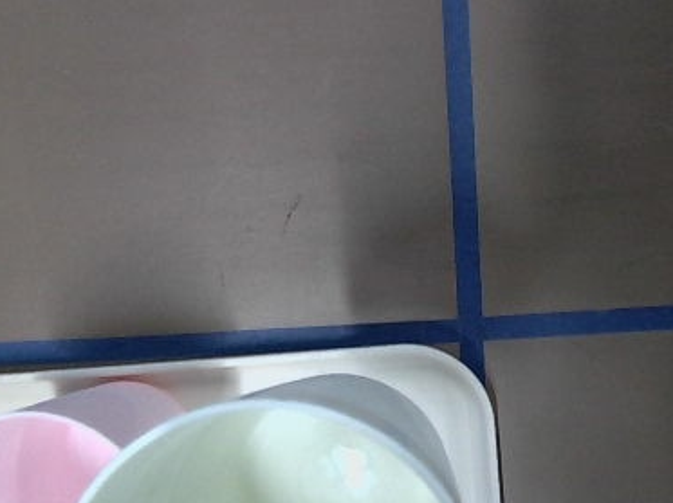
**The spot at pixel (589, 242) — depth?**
About 0.324 m from the camera.

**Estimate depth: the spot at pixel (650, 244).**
0.321 m from the camera.

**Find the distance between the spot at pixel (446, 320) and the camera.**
Depth: 0.335 m.

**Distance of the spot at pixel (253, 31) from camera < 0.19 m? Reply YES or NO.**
NO.

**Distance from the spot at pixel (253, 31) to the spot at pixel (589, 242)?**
approx 0.155 m

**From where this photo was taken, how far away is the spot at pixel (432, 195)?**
About 0.330 m from the camera.

